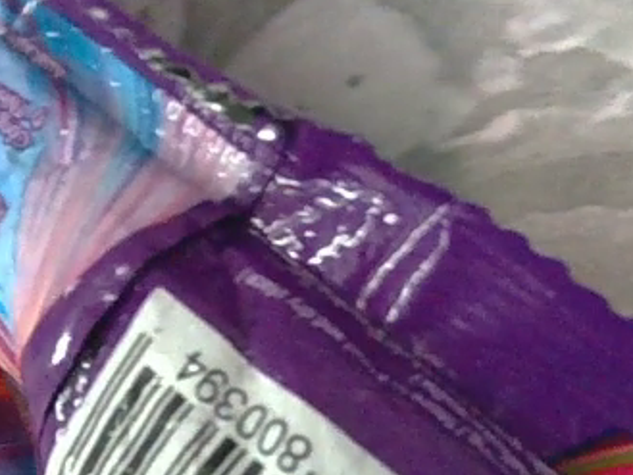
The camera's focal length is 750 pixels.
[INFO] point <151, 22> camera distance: 8.9 cm
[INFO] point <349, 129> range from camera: 8.5 cm
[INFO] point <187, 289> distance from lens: 5.9 cm
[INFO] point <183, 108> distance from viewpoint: 6.8 cm
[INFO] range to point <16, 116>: 7.2 cm
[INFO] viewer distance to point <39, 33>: 7.2 cm
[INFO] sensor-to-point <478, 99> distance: 8.0 cm
